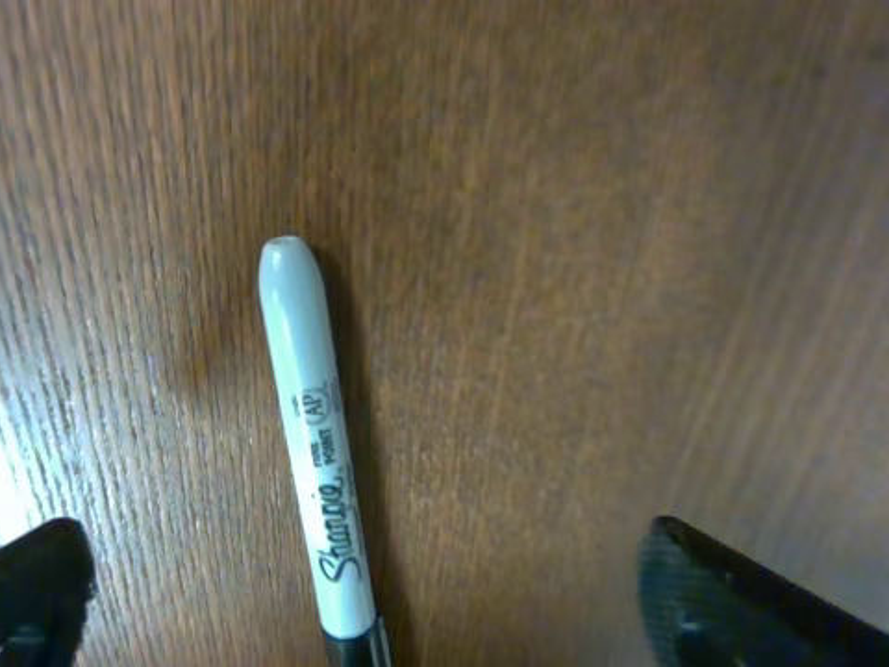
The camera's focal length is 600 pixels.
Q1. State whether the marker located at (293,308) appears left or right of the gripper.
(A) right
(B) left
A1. (B) left

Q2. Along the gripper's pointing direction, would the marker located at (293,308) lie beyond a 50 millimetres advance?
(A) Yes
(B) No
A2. (B) No

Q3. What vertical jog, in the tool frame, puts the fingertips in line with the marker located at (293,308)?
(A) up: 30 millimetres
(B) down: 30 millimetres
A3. (A) up: 30 millimetres

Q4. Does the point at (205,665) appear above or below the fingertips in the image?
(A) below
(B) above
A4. (A) below

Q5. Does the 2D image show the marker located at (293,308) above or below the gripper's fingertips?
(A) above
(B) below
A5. (A) above

